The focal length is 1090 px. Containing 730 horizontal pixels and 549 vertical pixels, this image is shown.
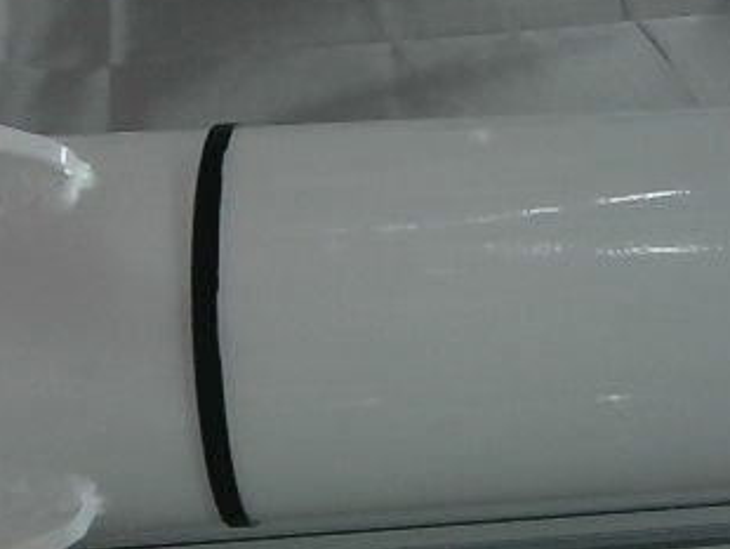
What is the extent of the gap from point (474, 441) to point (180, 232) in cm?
10.0

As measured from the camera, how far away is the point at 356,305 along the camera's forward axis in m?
0.299

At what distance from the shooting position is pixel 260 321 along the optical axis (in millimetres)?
294

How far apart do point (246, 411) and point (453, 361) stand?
0.058 m

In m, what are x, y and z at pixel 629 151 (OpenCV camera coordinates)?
(0.081, -0.038, 0.330)

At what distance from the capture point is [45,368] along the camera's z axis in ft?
0.937

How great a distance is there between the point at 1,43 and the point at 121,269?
438 millimetres

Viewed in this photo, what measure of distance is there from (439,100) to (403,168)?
0.373m

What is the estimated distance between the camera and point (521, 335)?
0.305 metres

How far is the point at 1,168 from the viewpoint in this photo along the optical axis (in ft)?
0.927

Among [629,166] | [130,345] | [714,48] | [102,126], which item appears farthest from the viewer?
[714,48]

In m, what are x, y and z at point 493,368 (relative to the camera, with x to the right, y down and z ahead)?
(0.036, 0.026, 0.304)

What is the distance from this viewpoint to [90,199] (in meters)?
0.294

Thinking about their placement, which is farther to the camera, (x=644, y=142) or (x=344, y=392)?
(x=644, y=142)

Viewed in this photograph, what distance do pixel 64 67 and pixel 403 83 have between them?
21.3cm

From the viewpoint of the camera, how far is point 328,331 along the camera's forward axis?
0.298 metres

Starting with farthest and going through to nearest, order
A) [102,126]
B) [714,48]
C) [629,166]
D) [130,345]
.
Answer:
[714,48], [102,126], [629,166], [130,345]

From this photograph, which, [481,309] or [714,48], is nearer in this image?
[481,309]

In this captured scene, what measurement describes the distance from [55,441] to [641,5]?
23.30 inches

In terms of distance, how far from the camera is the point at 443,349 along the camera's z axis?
30.2 cm

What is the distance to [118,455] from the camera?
0.293 meters

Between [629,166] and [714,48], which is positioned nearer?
[629,166]

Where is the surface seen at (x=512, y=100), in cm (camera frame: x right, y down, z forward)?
(9.4, -11.1, 68.6)
